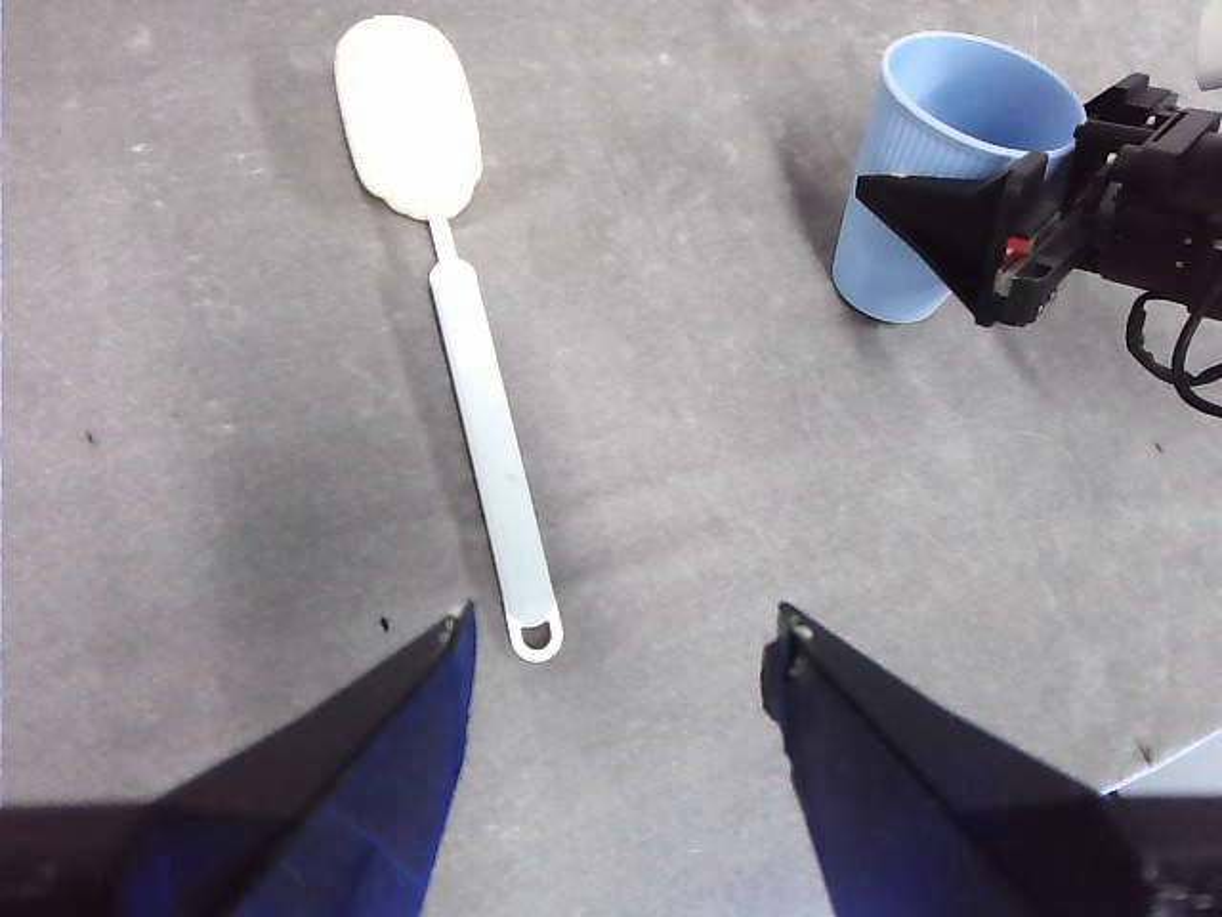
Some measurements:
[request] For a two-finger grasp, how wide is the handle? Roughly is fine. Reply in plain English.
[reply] Something like 19 millimeters.
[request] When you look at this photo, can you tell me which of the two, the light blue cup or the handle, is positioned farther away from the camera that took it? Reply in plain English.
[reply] The light blue cup is the farther one.
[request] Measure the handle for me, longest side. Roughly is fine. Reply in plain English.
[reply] 167 millimeters or so.
